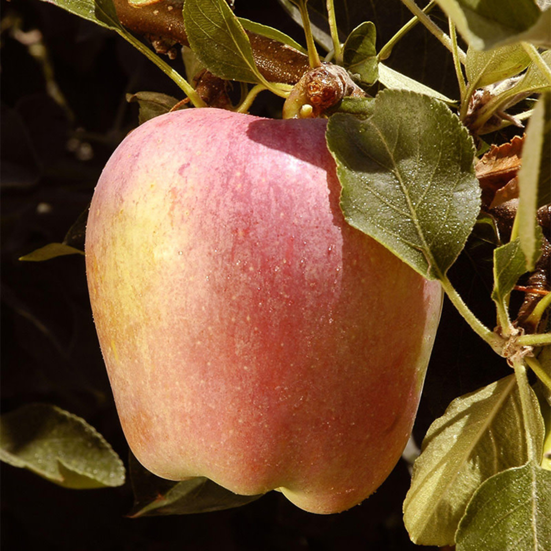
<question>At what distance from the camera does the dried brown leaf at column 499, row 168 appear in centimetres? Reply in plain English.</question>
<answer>Its depth is about 25 cm.</answer>
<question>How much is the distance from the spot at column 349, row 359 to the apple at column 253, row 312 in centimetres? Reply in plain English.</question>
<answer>It's about 2 cm.</answer>
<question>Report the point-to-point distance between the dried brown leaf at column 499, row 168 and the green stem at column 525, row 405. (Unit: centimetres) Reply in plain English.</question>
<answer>That's roughly 5 cm.</answer>
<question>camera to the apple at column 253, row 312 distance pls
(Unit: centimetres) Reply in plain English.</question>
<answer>Close to 23 cm.</answer>
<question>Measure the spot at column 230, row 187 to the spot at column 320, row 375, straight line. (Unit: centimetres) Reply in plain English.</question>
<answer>Roughly 4 cm in a straight line.</answer>
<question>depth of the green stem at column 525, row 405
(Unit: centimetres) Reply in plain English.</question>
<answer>I'd say 23 cm.</answer>
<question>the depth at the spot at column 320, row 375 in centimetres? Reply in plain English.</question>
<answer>Somewhere near 23 cm.</answer>
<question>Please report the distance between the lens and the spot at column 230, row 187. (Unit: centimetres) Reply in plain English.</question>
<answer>It's about 23 cm away.</answer>
